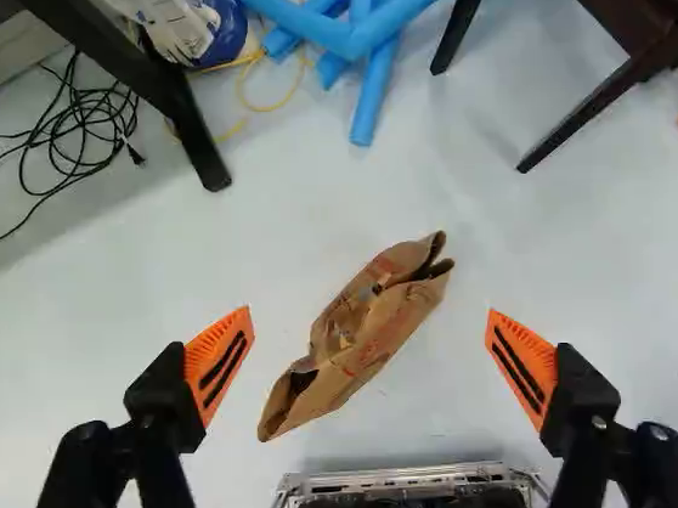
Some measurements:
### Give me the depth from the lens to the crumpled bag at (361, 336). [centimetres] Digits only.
43.1

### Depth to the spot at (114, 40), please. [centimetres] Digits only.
54.5

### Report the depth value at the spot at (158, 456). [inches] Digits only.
3.9

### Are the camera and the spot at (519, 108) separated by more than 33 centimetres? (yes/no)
Yes.

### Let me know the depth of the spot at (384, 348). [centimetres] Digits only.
63.6

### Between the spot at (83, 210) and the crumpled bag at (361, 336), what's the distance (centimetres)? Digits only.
88.6

